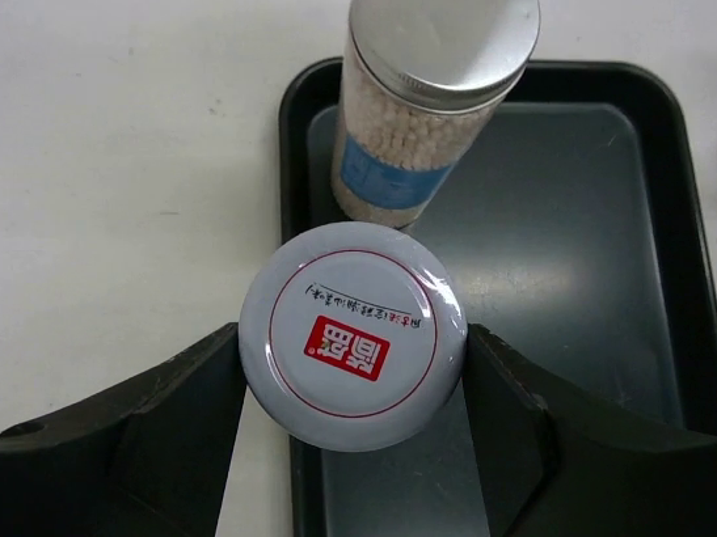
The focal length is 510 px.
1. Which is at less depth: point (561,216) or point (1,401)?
point (1,401)
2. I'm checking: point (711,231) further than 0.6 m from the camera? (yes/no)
no
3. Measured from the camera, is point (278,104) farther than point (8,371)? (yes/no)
yes
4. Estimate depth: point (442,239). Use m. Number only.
0.297
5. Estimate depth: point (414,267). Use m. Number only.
0.138
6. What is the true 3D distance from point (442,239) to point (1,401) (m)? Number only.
0.247
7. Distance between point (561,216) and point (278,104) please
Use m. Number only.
0.182
